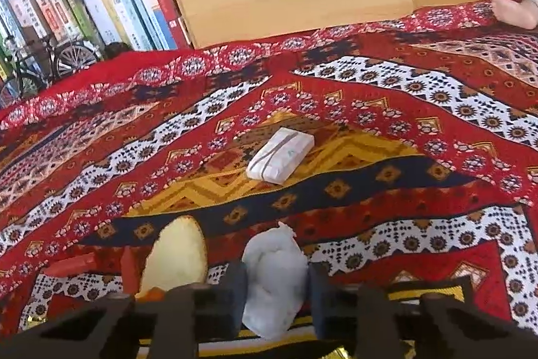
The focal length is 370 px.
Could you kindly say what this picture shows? It shows a gripper's view of a few small items on a colourful patterned cloth, with books in the background.
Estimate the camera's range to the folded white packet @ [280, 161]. Estimated at 235 mm.
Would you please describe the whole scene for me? A red cloth with bold patterned bands in white, black and gold covers the surface, with a small white packet lying near the middle. At the front, dark gripper jaws sit on either side of a crumpled white item, next to a pale yellow rounded object and some small red pieces. Behind the cloth are a row of books, a small model bicycle and a plain tan panel or box.
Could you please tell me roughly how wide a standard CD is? A standard CD is about 12 centimetres across.
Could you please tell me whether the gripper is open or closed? The gripper is partly open, with its dark jaws apart and a crumpled white item between them.
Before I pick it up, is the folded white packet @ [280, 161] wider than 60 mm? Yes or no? No
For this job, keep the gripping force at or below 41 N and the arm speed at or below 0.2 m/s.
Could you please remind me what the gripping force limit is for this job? The gripping force limit is 41 N.
